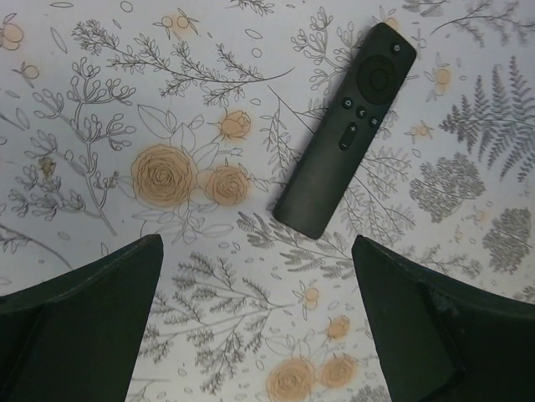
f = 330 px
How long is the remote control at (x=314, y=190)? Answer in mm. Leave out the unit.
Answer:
148
